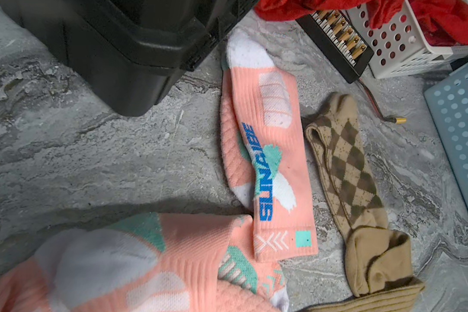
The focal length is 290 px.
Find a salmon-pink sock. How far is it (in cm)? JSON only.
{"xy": [265, 90], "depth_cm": 29.8}
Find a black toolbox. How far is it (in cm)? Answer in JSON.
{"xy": [129, 5], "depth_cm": 14.2}
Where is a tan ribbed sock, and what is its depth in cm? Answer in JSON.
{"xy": [374, 311], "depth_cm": 30.4}
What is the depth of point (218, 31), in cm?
18.3
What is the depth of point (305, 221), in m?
0.291
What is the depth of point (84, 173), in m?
0.223
